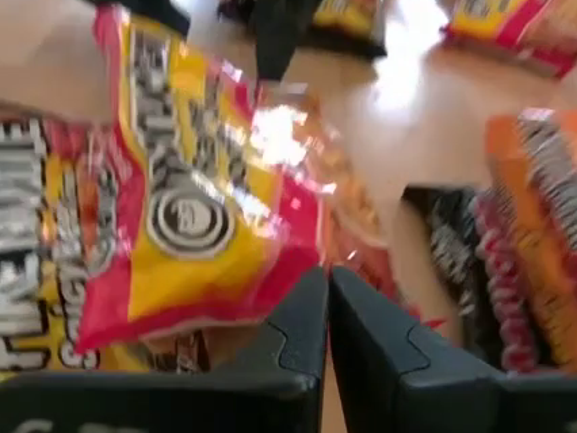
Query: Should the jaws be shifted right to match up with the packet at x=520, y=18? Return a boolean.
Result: True
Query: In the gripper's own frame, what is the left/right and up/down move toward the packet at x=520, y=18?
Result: Right 184 millimetres / up 79 millimetres.
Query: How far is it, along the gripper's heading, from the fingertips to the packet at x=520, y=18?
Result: Around 293 millimetres.
